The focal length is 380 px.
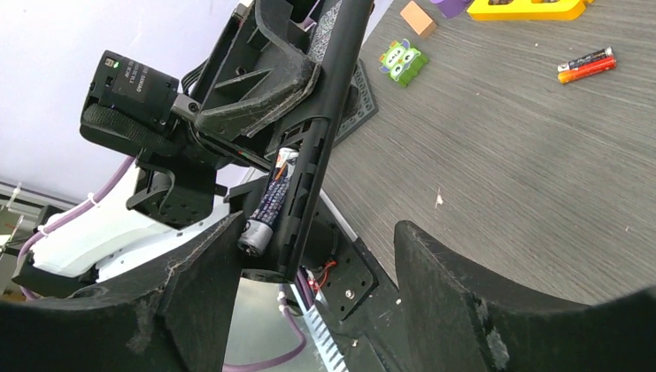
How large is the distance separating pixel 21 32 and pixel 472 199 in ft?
2.022

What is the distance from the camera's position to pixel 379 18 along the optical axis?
0.629 metres

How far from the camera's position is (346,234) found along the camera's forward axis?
19.52 inches

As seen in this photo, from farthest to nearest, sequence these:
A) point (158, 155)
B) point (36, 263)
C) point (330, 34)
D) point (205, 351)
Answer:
point (36, 263), point (158, 155), point (330, 34), point (205, 351)

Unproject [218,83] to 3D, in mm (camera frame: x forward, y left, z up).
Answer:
(207, 60, 56)

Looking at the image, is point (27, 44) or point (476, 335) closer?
point (476, 335)

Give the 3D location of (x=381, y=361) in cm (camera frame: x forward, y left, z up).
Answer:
(38.9, -5.4, -17.9)

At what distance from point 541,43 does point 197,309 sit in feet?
1.397

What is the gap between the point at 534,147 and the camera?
1.167 ft

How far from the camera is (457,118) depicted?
436mm

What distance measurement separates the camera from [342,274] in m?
0.466

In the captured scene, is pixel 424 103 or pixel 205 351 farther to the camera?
pixel 424 103

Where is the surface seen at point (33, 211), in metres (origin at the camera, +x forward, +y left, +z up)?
(0.616, 0.481, -0.041)

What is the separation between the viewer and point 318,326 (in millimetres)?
472

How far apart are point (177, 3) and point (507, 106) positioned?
1.582ft

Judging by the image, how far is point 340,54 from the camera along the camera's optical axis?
0.155 metres

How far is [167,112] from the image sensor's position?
275 millimetres

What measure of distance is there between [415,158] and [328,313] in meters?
0.215

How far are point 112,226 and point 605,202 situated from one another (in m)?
0.435

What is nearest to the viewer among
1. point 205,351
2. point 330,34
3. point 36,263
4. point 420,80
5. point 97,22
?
point 205,351

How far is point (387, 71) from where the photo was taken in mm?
530

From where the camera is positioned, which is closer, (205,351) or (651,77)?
(205,351)
